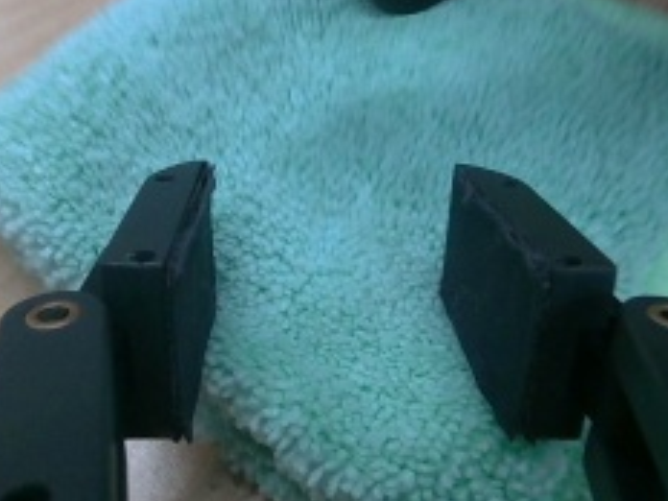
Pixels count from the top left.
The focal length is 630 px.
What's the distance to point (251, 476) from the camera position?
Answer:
Looks like 0.105 metres.
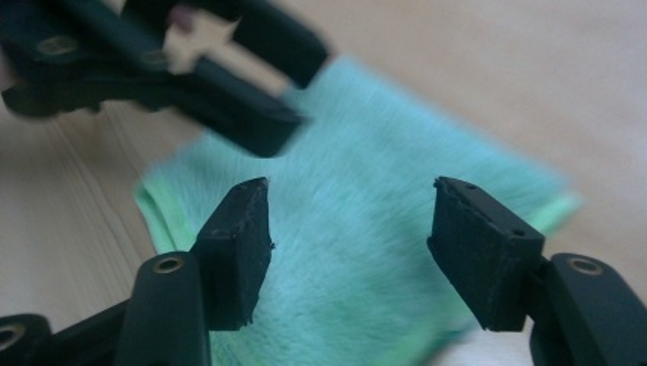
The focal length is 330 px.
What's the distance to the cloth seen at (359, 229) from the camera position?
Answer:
Looks like 0.132 metres.
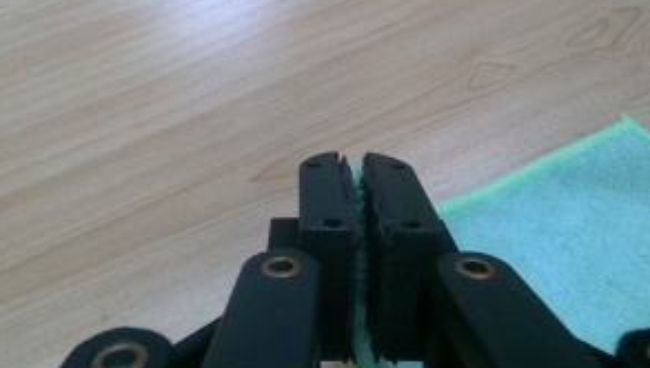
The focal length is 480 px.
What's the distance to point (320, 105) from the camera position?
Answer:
Looks like 0.248 metres.
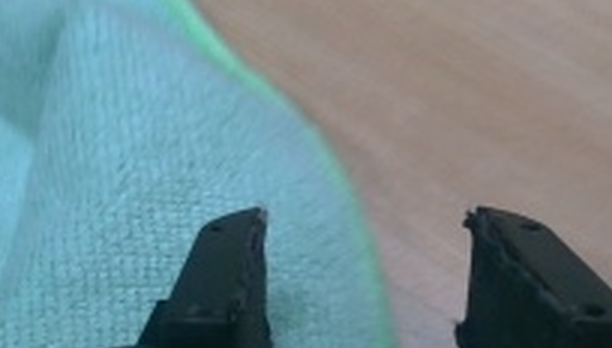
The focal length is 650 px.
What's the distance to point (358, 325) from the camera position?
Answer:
Looks like 0.111 metres.
